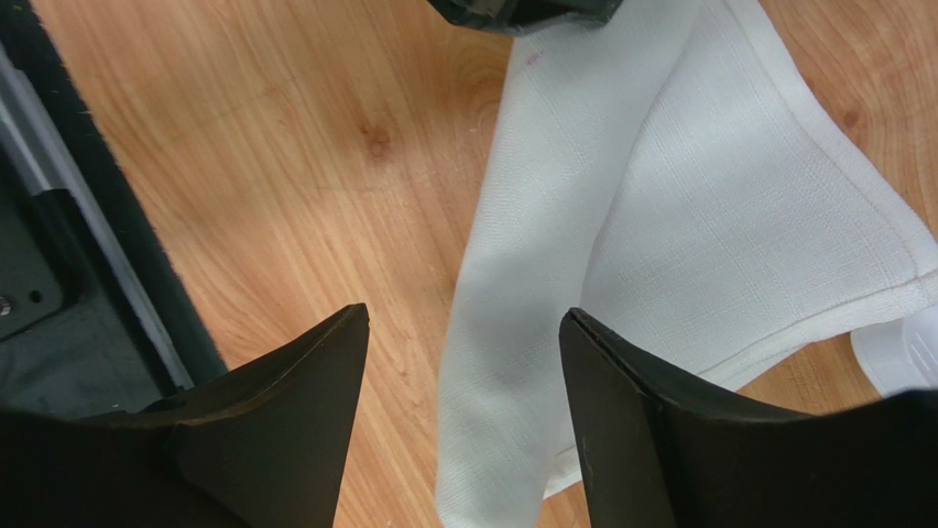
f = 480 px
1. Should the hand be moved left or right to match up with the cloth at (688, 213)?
Right
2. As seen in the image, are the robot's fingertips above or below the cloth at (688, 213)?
Below
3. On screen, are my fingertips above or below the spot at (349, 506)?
Above
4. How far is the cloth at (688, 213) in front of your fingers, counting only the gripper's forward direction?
4.9 centimeters
